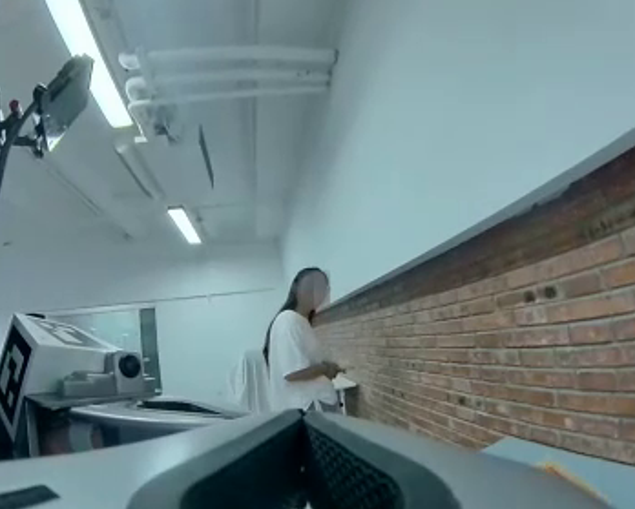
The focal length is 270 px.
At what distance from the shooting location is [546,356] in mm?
620

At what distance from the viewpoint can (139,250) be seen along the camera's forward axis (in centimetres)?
464.6

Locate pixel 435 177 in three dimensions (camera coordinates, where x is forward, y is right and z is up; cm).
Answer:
(88.9, 39.8, 26.3)

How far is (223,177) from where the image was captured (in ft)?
10.776

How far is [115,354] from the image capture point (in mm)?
159

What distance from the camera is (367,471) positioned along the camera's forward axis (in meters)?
0.067

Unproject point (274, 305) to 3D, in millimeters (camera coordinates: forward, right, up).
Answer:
(4899, -782, -926)

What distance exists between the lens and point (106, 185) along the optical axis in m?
3.071

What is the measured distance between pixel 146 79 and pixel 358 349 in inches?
94.30

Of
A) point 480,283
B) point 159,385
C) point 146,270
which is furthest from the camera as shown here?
point 146,270

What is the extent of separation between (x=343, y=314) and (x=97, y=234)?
4988 mm

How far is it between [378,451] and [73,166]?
4012 millimetres

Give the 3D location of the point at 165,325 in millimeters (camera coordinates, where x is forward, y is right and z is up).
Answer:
(4480, -2765, -1263)

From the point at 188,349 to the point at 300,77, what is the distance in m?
4.537

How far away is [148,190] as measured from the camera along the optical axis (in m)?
2.604

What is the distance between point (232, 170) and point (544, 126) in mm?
3200

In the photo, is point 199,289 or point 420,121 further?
point 199,289

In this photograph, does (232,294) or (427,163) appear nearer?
(427,163)

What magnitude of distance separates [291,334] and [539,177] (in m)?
1.034

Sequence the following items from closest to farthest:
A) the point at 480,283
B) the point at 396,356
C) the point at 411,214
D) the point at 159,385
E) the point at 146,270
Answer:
1. the point at 480,283
2. the point at 411,214
3. the point at 396,356
4. the point at 159,385
5. the point at 146,270

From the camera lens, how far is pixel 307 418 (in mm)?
96

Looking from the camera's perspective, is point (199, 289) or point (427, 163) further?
point (199, 289)

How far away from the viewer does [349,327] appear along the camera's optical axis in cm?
225.8
